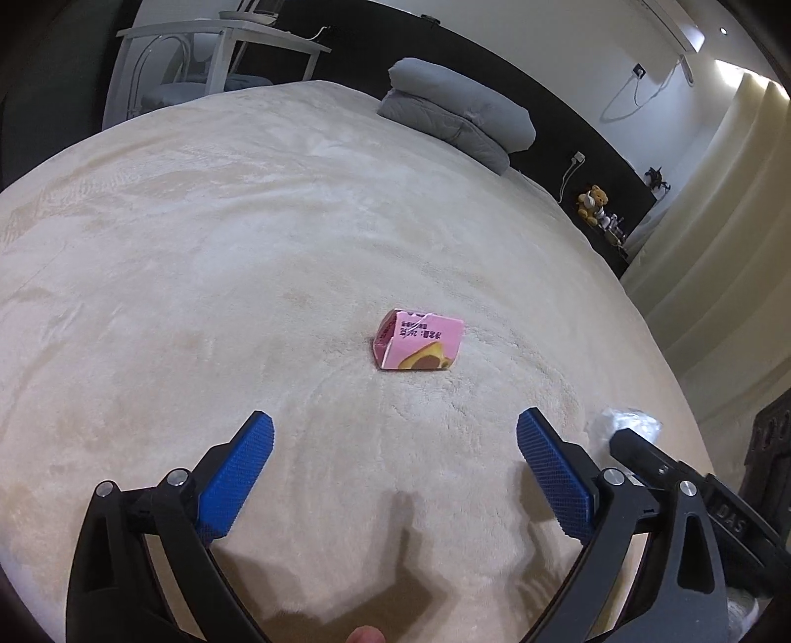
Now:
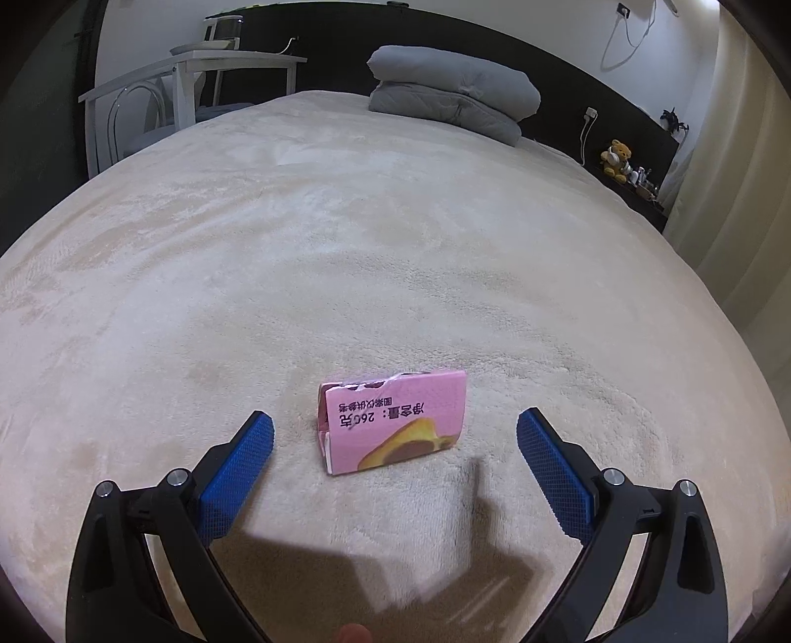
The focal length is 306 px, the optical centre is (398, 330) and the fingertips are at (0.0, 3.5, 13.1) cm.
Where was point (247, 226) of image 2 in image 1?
[311, 203]
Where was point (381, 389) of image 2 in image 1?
[423, 318]
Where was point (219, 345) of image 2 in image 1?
[304, 281]
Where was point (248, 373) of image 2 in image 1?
[326, 302]
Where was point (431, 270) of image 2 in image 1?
[436, 265]
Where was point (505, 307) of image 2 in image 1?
[480, 299]
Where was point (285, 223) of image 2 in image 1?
[338, 208]
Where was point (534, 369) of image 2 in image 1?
[495, 339]
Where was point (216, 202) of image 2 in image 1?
[278, 176]
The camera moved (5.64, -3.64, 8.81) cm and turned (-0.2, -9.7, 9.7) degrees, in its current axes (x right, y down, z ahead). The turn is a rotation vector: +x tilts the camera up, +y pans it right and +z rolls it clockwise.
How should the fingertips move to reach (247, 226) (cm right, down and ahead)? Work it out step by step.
In image 1: (311, 203)
Lens distortion: too large to triangulate
Depth ≈ 21.1 cm
Right of the camera ≈ -11.9 cm
Down from the camera ≈ -8.2 cm
Offset = (right, down, depth) − fingertips = (-11.9, -8.2, 21.1) − (0.0, 3.5, 13.1) = (-11.9, -11.7, 8.0) cm
Between the fingers? no
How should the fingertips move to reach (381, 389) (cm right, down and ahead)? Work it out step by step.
In image 1: (423, 318)
Lens distortion: small
With the camera's turn undone = (423, 318) rotated by (0.2, 9.7, -9.7) degrees = (474, 308)
Parallax in x = 474 − 381 = 93 px
Pixels from centre = 474 − 398 = 76 px
Depth = (focal length × move right − pixels from centre × move ahead) ÷ parallax = (306 × 5.64 − 76 × 8.81) ÷ 93 = (1725.84 − 669.56) ÷ 93 = 1056.28 ÷ 93 = 11.4 cm
Right of the camera = (x − centre x) × depth ÷ focal length = (381 − 398) × 11.4 ÷ 306 = -0.6 cm
Down from the camera = (y − centre y) × depth ÷ focal length = (389 − 330) × 11.4 ÷ 306 = 2.2 cm
Offset = (right, down, depth) − fingertips = (-0.6, 2.2, 11.4) − (0.0, 3.5, 13.1) = (-0.6, -1.3, -1.7) cm
Between the fingers? maybe
